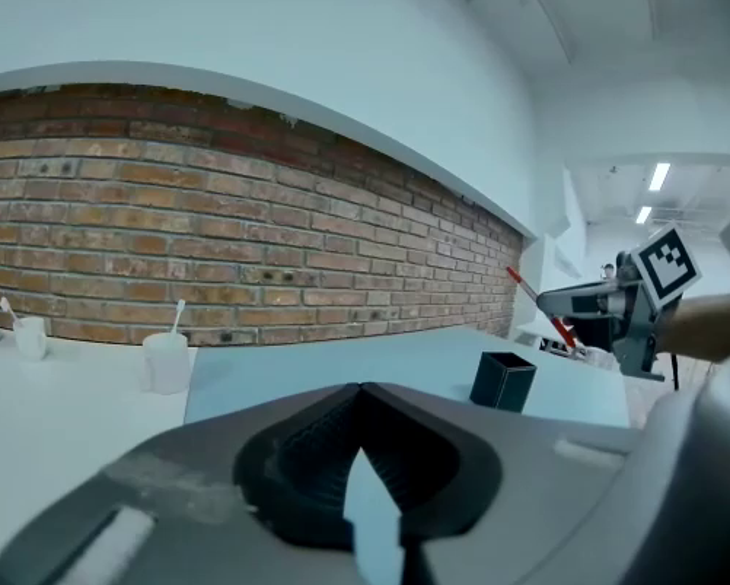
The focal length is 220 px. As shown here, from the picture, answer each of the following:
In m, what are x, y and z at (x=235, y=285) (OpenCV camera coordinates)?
(-0.337, -0.014, 0.516)

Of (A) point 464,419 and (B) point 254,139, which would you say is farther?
(B) point 254,139

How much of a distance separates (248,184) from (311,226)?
0.688ft

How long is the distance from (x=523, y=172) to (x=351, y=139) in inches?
49.70

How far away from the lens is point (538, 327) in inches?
50.63

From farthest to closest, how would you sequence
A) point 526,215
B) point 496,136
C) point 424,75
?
point 526,215, point 496,136, point 424,75

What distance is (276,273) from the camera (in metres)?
0.573

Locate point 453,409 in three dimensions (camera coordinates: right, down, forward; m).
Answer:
(0.035, 0.047, 0.081)

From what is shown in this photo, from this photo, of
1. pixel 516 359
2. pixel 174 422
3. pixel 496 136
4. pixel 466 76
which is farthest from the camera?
pixel 496 136

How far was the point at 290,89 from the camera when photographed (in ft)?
1.196

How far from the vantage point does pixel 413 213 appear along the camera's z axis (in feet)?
2.676

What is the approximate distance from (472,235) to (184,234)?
122.1cm

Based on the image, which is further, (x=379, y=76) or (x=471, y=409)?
(x=379, y=76)

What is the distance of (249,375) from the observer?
43.3cm

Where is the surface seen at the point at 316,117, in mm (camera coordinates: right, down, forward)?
(-123, -462, 465)

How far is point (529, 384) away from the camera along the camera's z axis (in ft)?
1.250

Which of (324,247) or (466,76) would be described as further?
(466,76)

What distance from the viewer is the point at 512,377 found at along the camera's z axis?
0.374 m

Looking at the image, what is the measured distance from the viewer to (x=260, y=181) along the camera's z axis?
494 millimetres

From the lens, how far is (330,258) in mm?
658

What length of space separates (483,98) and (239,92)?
1.117 m

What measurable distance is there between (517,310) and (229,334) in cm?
189.6

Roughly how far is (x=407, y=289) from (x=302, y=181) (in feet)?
1.821
